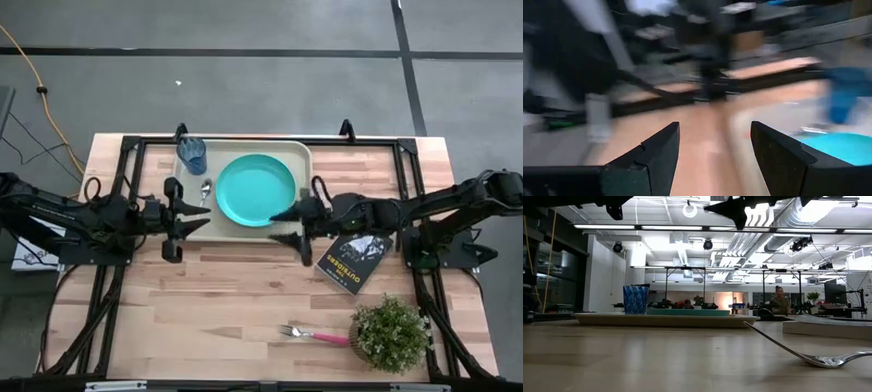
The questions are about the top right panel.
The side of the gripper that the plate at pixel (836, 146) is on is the right.
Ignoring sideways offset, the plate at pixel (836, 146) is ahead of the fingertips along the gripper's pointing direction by 19.0 centimeters.
